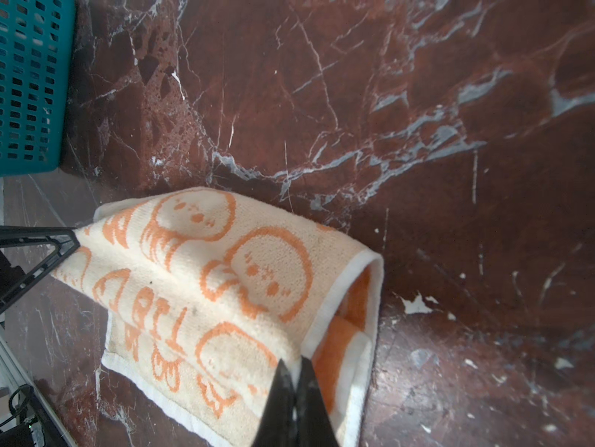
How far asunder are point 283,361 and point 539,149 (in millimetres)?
122

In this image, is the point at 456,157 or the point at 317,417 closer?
the point at 317,417

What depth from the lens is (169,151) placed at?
20.8cm

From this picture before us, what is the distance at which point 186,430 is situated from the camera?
0.688 feet

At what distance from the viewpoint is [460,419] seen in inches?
4.47

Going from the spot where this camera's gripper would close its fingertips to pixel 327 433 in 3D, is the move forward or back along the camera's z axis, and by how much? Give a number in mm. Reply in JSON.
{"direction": "back", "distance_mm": 32}

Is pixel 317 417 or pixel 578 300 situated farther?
pixel 578 300

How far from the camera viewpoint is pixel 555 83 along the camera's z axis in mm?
96

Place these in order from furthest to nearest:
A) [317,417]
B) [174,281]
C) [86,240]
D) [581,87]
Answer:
1. [86,240]
2. [174,281]
3. [581,87]
4. [317,417]

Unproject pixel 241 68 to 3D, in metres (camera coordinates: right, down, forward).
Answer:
(-0.038, -0.097, 0.168)

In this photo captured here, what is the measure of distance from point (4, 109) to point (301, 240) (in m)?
0.353

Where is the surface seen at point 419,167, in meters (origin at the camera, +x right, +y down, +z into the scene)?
(0.056, -0.024, 0.118)

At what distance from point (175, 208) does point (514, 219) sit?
163mm

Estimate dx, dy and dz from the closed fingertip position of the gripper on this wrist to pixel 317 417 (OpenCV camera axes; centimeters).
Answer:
(0.8, -0.4, -2.9)

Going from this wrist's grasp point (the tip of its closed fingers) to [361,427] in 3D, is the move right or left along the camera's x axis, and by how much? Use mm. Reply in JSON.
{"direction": "right", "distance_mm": 38}

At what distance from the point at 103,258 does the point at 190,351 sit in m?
0.115

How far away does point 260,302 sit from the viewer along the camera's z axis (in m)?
0.103

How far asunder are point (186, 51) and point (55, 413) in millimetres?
508

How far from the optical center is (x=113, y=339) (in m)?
0.252

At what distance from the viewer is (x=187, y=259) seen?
12.2 centimetres

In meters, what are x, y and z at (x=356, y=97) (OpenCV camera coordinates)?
(0.030, -0.061, 0.131)

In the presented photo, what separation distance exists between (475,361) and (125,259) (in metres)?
0.205

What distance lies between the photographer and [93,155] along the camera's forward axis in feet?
0.904

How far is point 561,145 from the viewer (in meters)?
0.095

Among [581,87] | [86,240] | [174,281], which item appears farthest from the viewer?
[86,240]

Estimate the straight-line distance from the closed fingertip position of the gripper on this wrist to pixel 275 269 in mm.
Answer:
37

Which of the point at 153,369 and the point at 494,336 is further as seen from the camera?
the point at 153,369
